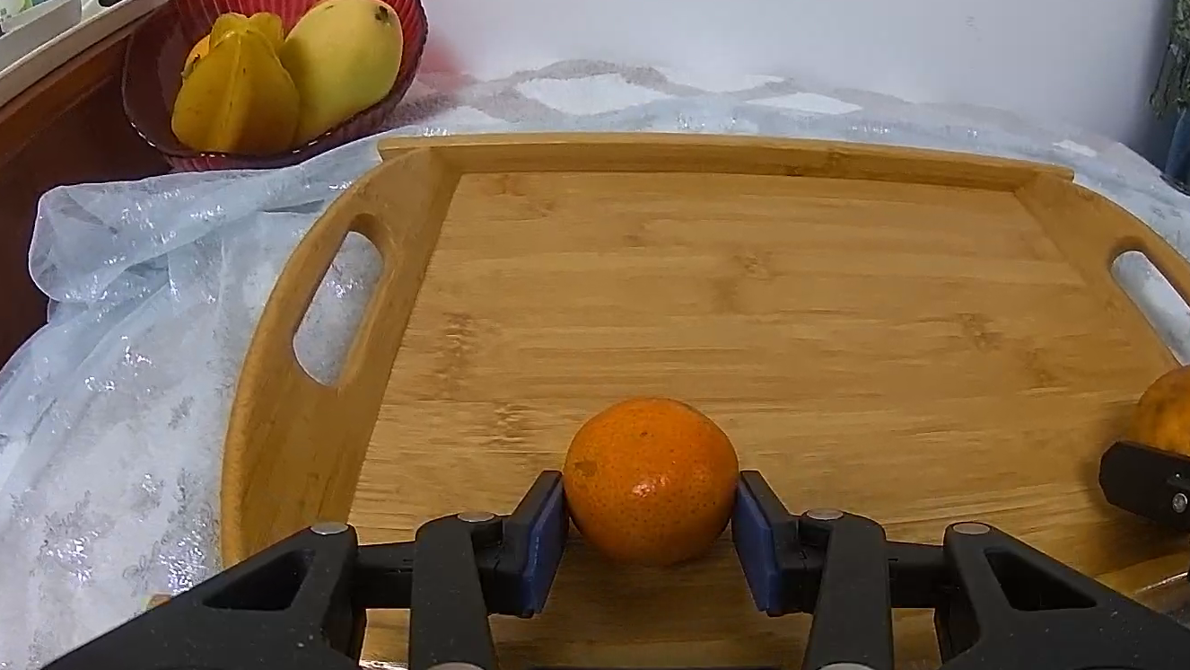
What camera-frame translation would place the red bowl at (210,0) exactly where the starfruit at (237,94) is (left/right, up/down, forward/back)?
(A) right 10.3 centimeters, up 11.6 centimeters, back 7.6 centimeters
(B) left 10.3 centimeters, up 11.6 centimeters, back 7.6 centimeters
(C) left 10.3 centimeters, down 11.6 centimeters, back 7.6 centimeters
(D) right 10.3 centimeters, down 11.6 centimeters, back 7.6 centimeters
D
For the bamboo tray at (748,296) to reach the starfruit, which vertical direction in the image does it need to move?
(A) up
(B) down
A
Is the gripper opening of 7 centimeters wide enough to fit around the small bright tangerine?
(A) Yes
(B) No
A
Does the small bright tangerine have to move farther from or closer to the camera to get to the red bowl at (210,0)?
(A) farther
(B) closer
A
